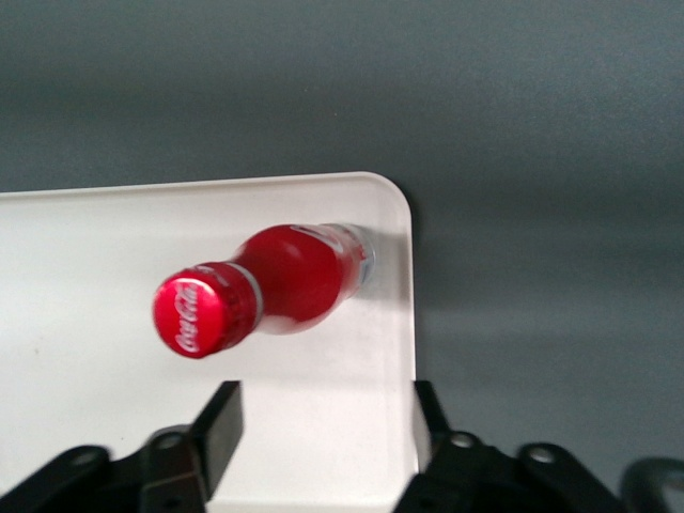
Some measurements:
What's the camera's distance to the point at <74, 429> (centimeters)? No need to be exact. Return JSON.
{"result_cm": 34}

Which is the far one, the point at <217, 341> or the point at <361, 357>? Return JSON.
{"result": "point at <361, 357>"}

Measure the straight-line distance from the point at <361, 357> to the point at <223, 174>. Use centimeters. No need to be exact. Return JSON.
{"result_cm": 17}

Can you tell how much farther the camera is from the point at <115, 393> than from the point at <369, 109> (centimeters)? No need to be exact. Return JSON.
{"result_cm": 5}

